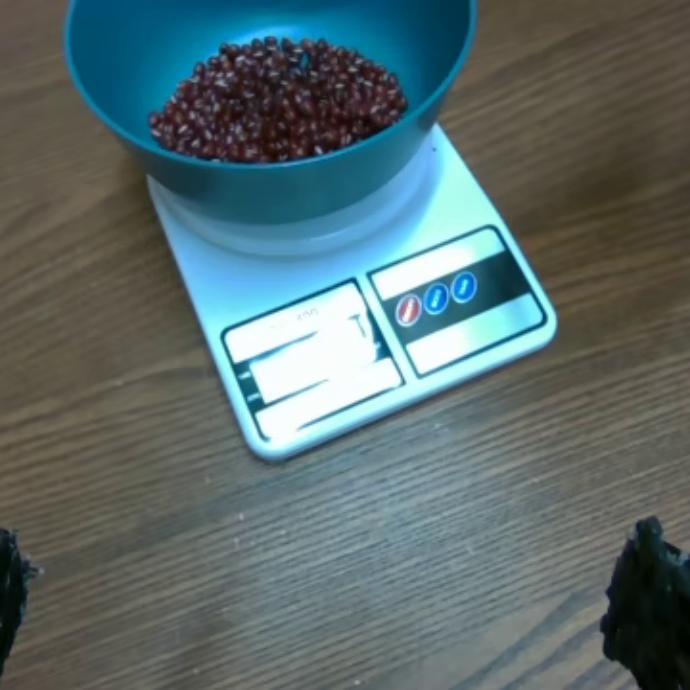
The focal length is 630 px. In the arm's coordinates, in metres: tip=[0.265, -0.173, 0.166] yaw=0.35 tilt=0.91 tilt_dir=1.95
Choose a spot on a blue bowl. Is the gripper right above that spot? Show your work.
Blue bowl: pixel (137, 39)
Going straight down, the gripper lands at: (337, 619)
Gap right in the image ≈ -0.093 m
Gap up in the image ≈ 0.244 m
Image right, in the arm's axes = (cos(yaw), sin(yaw)) = (cos(0.35), sin(0.35)) = (0.939, 0.343)
Image up, in the arm's axes = (-sin(yaw), cos(yaw)) = (-0.343, 0.939)
Move = gap right × image right + gap up × image up = -0.093 × (0.939, 0.343) + 0.244 × (-0.343, 0.939) = (-0.171, 0.197) m
Target = tip + move = (0.265, -0.173) + (-0.171, 0.197) = (0.094, 0.024) m
Distance to move = √((-0.171)² + 0.197²) = 0.261 m
Lined up (within 0.02 m)? 0.261 ≥ 0.02, so no
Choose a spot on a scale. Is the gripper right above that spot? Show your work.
Scale: pixel (370, 303)
Going straight down, the gripper lands at: (337, 619)
Gap right in the image ≈ 0.015 m
Gap up in the image ≈ 0.133 m
Image right, in the arm's axes = (cos(yaw), sin(yaw)) = (cos(0.35), sin(0.35)) = (0.939, 0.343)
Image up, in the arm's axes = (-sin(yaw), cos(yaw)) = (-0.343, 0.939)
Move = gap right × image right + gap up × image up = 0.015 × (0.939, 0.343) + 0.133 × (-0.343, 0.939) = (-0.032, 0.130) m
Target = tip + move = (0.265, -0.173) + (-0.032, 0.130) = (0.233, -0.043) m
Distance to move = √((-0.032)² + 0.130²) = 0.134 m
Lined up (within 0.02 m)? 0.134 ≥ 0.02, so no
